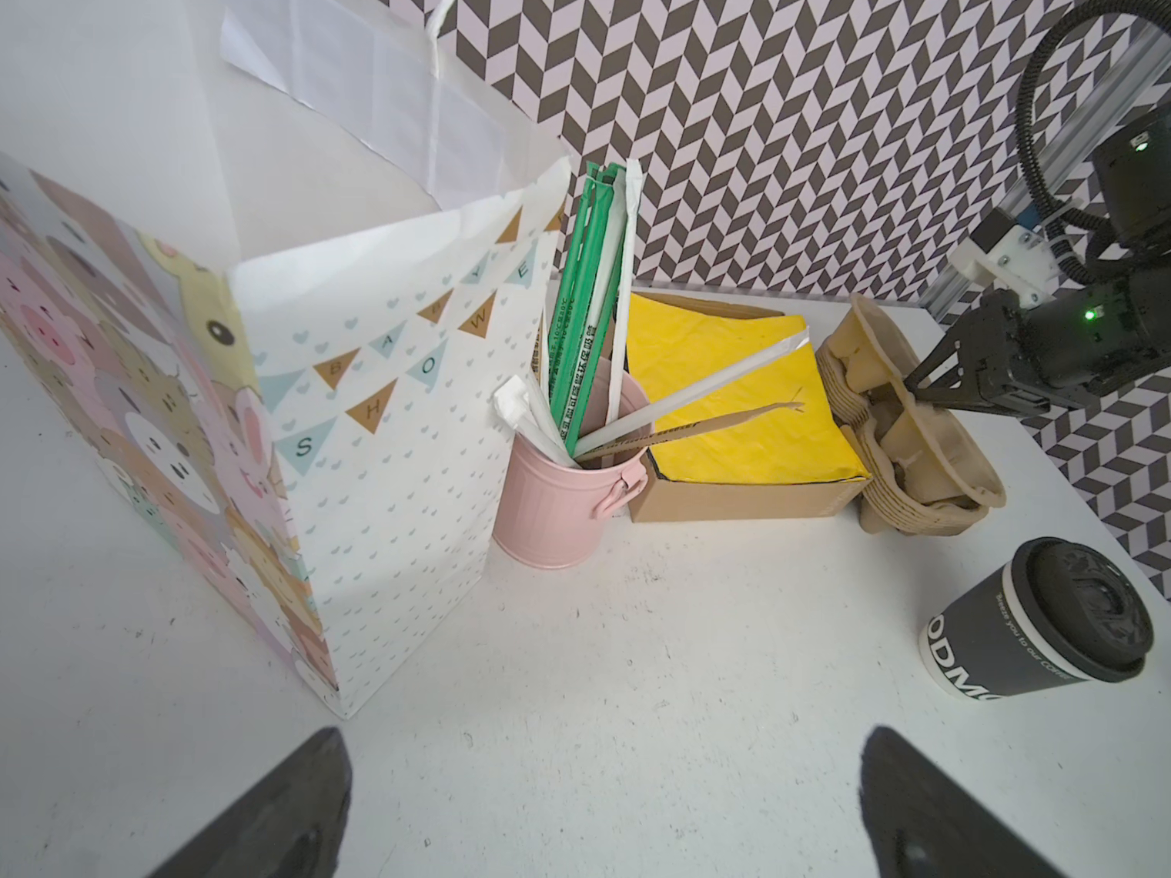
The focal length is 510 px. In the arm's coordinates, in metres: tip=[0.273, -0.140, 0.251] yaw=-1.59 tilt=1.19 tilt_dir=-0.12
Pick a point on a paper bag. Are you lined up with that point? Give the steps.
Paper bag: at (390, 434)
Spot straight below the gripper: (476, 877)
Gap right in the image ≈ -0.057 m
Gap up in the image ≈ 0.091 m
Image right, in the arm's axes = (cos(yaw), sin(yaw)) = (cos(-1.59), sin(-1.59)) = (-0.019, -1.000)
Image up, in the arm's axes = (-sin(yaw), cos(yaw)) = (1.000, -0.019)
Move = gap right * image right + gap up * image up = -0.057 * (-0.019, -1.000) + 0.091 * (1.000, -0.019) = (0.092, 0.055) m
Goal = tip + move = (0.273, -0.140) + (0.092, 0.055) = (0.365, -0.085) m
Distance to move = sqrt(0.092^2 + 0.055^2) = 0.107 m
Lined up (within 0.02 m)? 0.107 >= 0.02, so no
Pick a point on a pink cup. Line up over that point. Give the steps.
Pink cup: at (560, 505)
Spot straight below the gripper: (476, 877)
Gap right in the image ≈ 0.024 m
Gap up in the image ≈ 0.169 m
Image right, in the arm's axes = (cos(yaw), sin(yaw)) = (cos(-1.59), sin(-1.59)) = (-0.019, -1.000)
Image up, in the arm's axes = (-sin(yaw), cos(yaw)) = (1.000, -0.019)
Move = gap right * image right + gap up * image up = 0.024 * (-0.019, -1.000) + 0.169 * (1.000, -0.019) = (0.169, -0.027) m
Goal = tip + move = (0.273, -0.140) + (0.169, -0.027) = (0.442, -0.167) m
Distance to move = sqrt(0.169^2 + (-0.027)^2) = 0.171 m
Lined up already (within 0.02 m)? 0.171 >= 0.02, so no
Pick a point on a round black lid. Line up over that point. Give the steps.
Round black lid: at (1087, 619)
Spot straight below the gripper: (476, 877)
Gap right in the image ≈ 0.347 m
Gap up in the image ≈ 0.117 m
Image right, in the arm's axes = (cos(yaw), sin(yaw)) = (cos(-1.59), sin(-1.59)) = (-0.019, -1.000)
Image up, in the arm's axes = (-sin(yaw), cos(yaw)) = (1.000, -0.019)
Move = gap right * image right + gap up * image up = 0.347 * (-0.019, -1.000) + 0.117 * (1.000, -0.019) = (0.110, -0.349) m
Goal = tip + move = (0.273, -0.140) + (0.110, -0.349) = (0.383, -0.489) m
Distance to move = sqrt(0.110^2 + (-0.349)^2) = 0.366 m
Lined up already (within 0.02 m)? 0.366 >= 0.02, so no
